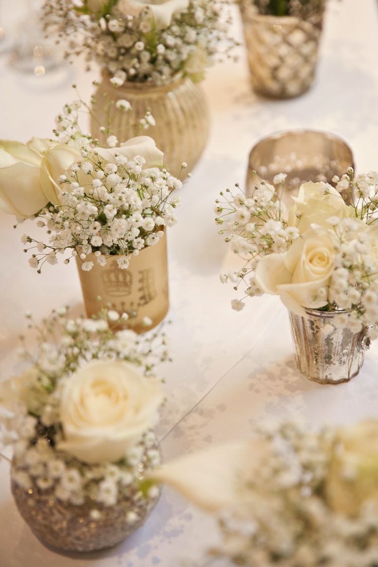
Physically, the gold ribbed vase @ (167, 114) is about 104 millimetres in length.
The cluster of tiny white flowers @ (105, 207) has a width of 116 millimetres.
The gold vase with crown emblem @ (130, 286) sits 782 millimetres from the camera.
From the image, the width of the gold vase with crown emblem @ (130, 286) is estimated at 66 millimetres.
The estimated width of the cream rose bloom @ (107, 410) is 63 millimetres.
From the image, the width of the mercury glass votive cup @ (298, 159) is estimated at 96 millimetres.
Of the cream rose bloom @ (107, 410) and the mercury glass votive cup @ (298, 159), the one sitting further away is the mercury glass votive cup.
